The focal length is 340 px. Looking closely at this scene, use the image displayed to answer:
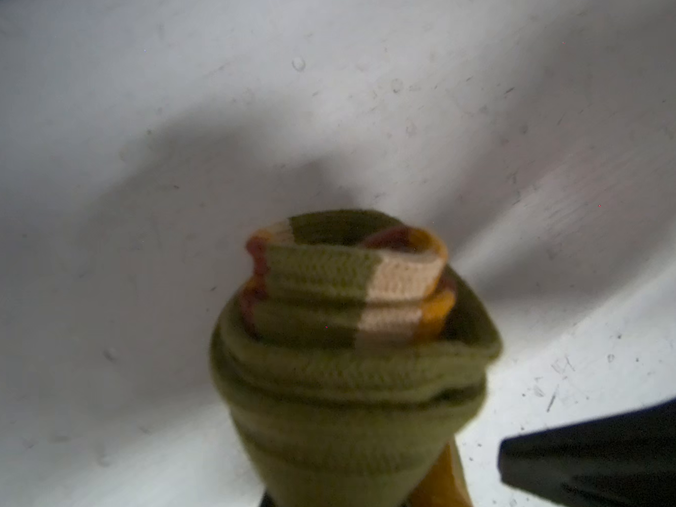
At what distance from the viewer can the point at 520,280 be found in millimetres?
129

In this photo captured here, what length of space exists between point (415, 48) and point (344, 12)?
0.024 m

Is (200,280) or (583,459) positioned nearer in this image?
(583,459)

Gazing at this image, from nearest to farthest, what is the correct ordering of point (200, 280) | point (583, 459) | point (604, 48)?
point (583, 459), point (200, 280), point (604, 48)

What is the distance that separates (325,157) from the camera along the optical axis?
0.336ft

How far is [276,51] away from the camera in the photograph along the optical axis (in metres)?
0.094

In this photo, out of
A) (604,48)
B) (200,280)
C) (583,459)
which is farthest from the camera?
(604,48)

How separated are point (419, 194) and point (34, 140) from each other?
107mm

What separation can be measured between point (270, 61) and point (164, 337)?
3.18 inches

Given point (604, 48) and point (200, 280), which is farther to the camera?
point (604, 48)

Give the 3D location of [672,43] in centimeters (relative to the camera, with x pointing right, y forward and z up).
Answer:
(12.3, 12.8, 7.3)

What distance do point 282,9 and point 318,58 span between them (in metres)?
0.015

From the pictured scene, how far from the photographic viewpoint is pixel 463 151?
0.373 feet

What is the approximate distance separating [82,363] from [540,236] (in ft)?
0.508

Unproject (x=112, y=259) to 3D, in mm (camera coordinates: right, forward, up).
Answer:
(-63, 94, -2)

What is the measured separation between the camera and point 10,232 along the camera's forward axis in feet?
0.285

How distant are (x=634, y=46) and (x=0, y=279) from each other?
0.212m

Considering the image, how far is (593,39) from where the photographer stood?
11.9cm

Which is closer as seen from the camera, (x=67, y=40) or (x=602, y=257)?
(x=67, y=40)

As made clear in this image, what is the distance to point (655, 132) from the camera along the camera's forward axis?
0.132 metres

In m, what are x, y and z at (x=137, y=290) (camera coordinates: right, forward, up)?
(-0.057, 0.097, -0.010)

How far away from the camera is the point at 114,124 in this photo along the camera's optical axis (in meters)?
0.088

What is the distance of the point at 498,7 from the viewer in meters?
0.108
